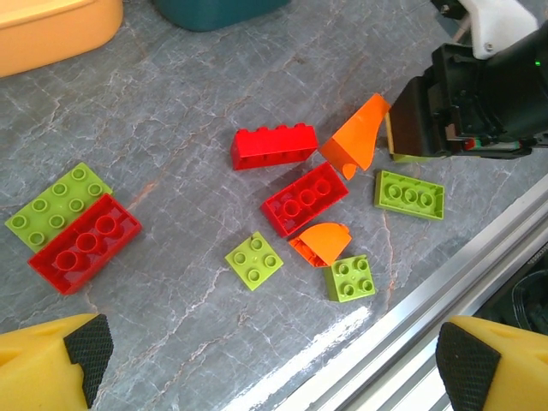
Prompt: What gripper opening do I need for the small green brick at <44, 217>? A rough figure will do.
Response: Approximately 28 mm.

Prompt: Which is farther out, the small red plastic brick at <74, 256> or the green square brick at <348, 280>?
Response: The green square brick.

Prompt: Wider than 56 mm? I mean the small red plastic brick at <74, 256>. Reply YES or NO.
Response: NO.

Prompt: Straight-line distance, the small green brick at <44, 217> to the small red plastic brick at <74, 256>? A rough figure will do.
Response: Approximately 37 mm.

